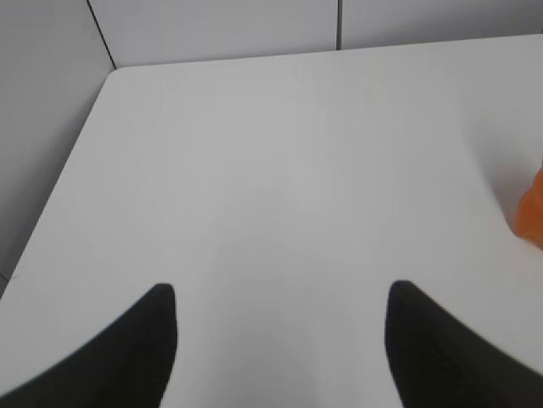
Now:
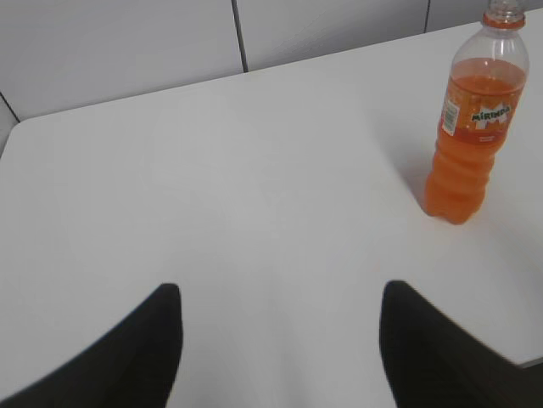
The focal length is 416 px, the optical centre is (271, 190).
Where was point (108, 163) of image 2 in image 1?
[191, 123]
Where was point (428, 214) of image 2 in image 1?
[516, 235]
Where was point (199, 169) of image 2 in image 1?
[278, 144]
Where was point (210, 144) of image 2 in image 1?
[292, 120]
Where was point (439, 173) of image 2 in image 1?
[540, 195]
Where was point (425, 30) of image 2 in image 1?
[541, 30]
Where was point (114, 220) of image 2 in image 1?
[190, 180]
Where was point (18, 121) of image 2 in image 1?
[114, 67]
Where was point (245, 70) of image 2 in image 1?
[338, 47]
